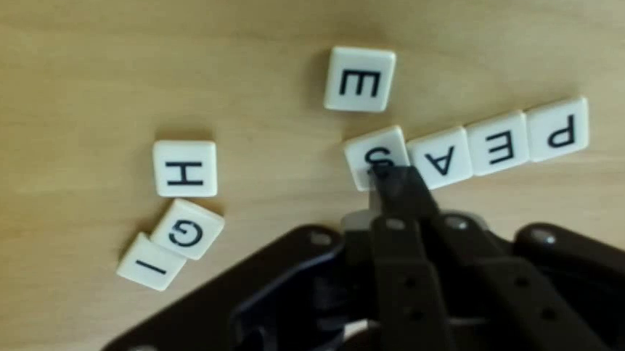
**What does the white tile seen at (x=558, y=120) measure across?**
1.9 cm

